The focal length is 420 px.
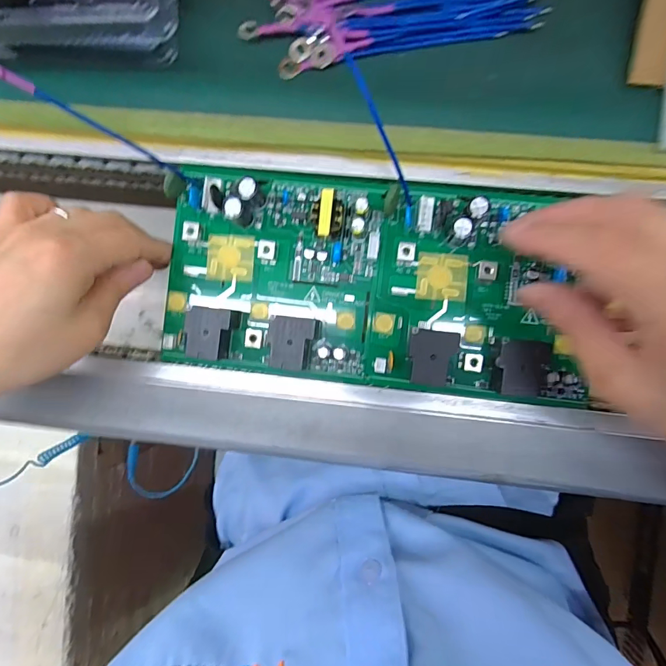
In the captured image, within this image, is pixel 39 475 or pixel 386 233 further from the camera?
pixel 39 475

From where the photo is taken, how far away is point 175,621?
19.7 centimetres

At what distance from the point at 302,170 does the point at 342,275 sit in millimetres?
68

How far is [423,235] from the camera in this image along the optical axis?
0.25m

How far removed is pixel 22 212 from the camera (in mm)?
226

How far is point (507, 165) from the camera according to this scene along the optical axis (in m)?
0.24

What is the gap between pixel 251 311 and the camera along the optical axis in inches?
10.28

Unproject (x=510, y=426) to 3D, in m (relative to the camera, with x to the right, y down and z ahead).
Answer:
(0.102, 0.054, 0.241)

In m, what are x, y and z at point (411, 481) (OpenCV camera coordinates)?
(0.061, 0.115, 0.326)

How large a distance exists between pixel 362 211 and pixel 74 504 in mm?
513

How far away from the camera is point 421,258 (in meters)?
0.25

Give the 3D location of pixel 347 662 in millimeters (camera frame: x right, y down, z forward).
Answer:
(7, 145, 184)

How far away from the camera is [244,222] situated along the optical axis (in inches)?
10.23

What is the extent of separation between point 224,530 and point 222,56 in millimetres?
378

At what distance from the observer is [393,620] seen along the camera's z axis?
0.624 feet

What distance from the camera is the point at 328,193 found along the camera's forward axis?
0.774ft

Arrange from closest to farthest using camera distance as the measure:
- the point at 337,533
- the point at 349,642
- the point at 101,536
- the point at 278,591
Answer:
1. the point at 349,642
2. the point at 278,591
3. the point at 337,533
4. the point at 101,536

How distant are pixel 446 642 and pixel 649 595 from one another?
0.50 metres

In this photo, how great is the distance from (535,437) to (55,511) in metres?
0.55

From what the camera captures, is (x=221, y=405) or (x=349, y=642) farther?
(x=221, y=405)

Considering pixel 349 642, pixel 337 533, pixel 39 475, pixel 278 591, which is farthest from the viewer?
pixel 39 475

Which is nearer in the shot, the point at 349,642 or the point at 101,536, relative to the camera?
the point at 349,642

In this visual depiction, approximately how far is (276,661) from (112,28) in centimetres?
32.4
